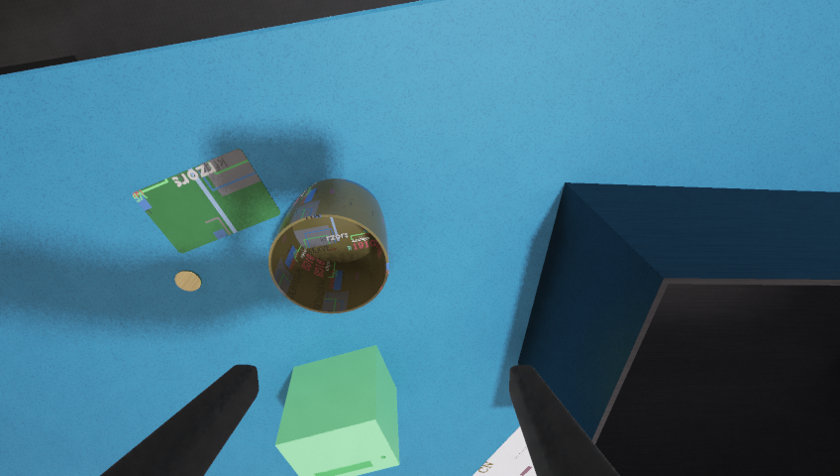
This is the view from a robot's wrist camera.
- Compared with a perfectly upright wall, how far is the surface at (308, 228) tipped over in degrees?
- Approx. 90°
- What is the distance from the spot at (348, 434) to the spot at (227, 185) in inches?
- Approx. 8 inches
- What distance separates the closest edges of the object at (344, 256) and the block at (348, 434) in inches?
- Approx. 4 inches
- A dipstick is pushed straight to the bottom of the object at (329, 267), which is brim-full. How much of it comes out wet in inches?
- Approx. 2 inches
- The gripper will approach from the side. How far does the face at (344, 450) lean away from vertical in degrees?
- Approx. 90°
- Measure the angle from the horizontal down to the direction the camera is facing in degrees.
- Approx. 60°
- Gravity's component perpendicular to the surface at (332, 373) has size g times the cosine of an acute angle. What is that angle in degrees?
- Approx. 90°
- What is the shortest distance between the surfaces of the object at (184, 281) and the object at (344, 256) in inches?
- Approx. 3 inches
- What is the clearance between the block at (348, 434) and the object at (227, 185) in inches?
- Approx. 6 inches
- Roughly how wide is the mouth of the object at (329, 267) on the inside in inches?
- Approx. 3 inches
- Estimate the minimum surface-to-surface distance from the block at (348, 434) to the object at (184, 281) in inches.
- Approx. 4 inches
